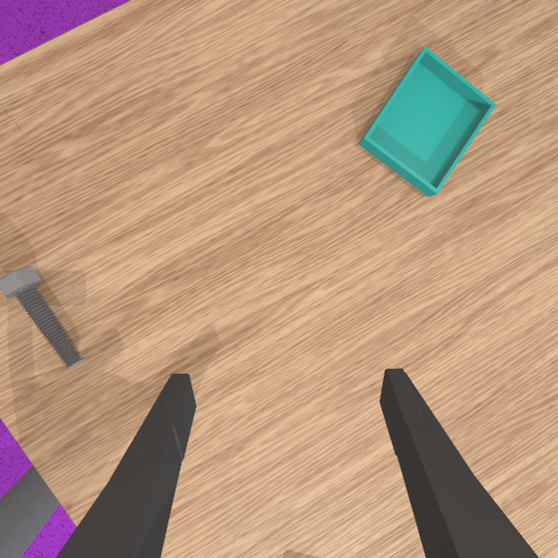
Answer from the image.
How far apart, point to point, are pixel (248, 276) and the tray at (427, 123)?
0.207 m
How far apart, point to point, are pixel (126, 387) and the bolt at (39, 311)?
0.090 m
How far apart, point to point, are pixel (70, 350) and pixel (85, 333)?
0.019 m
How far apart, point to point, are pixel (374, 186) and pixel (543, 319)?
0.208 m
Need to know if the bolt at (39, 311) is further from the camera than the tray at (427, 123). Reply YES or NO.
NO
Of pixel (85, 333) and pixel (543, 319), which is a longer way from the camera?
pixel (543, 319)
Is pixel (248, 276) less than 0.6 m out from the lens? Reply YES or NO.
YES
